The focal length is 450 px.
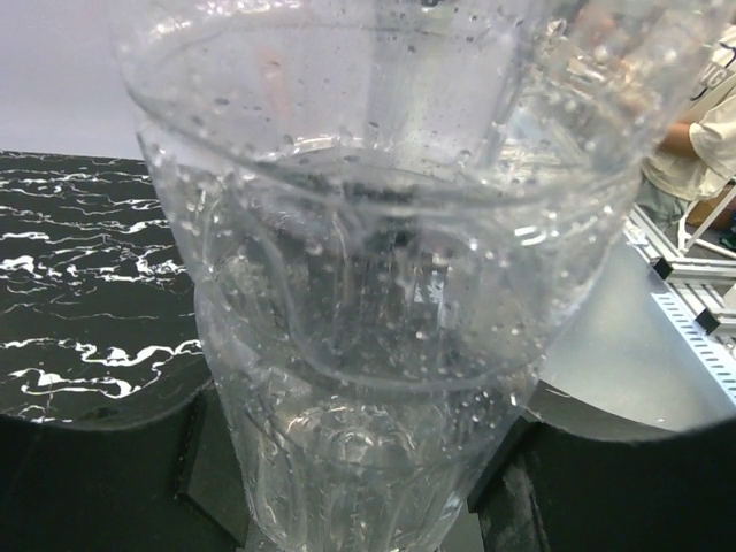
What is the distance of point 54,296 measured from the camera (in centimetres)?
50.6

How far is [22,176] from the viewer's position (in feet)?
2.150

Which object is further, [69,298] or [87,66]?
[87,66]

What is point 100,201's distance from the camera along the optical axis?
0.640 m

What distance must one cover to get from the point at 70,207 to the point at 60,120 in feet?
0.671

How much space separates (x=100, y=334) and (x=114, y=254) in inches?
5.19

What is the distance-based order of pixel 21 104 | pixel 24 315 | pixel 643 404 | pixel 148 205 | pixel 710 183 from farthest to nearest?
1. pixel 710 183
2. pixel 21 104
3. pixel 148 205
4. pixel 643 404
5. pixel 24 315

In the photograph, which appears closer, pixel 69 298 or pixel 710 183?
pixel 69 298

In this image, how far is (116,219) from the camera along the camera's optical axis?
2.027ft

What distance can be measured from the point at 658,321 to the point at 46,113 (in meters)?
0.986

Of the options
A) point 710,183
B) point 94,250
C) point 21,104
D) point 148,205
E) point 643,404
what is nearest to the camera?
point 643,404

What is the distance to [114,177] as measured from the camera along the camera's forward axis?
27.00 inches

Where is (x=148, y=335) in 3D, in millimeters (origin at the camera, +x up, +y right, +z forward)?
(-60, -241, 487)

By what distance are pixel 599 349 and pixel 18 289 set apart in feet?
2.308

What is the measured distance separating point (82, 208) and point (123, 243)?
104mm

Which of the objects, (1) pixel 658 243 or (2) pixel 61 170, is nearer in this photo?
(2) pixel 61 170

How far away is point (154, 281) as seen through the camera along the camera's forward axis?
21.47 inches

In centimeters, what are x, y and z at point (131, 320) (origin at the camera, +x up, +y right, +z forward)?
(-4.5, -26.6, 49.8)

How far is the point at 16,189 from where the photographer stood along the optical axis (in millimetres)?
634

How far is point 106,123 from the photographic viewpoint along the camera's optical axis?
0.732m

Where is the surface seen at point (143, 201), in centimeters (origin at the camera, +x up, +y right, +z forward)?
(11.5, -33.3, 65.4)

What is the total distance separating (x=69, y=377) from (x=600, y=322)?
637 millimetres

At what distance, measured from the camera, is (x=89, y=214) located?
0.615m
